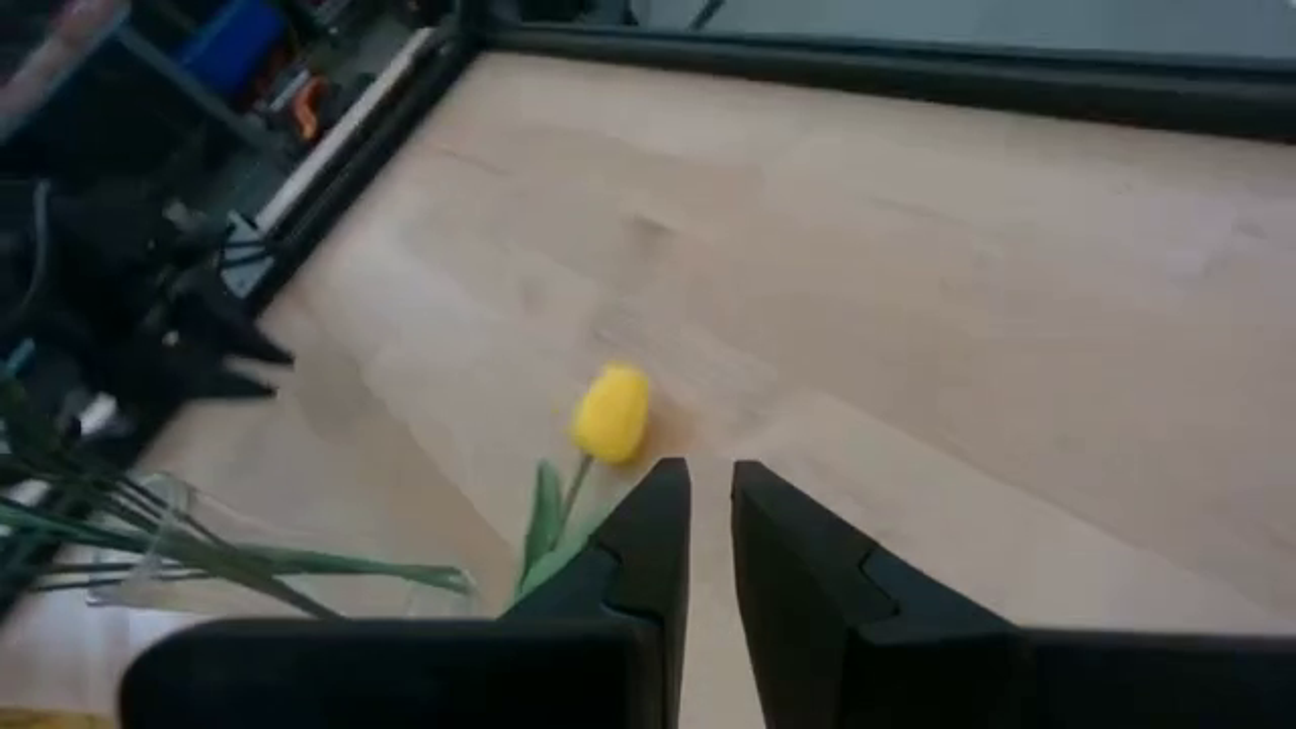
The estimated length of the yellow bud is 4.4 cm.
From the lens, the yellow bud is about 29.4 cm away.
The yellow bud has a width of 3.0 cm.
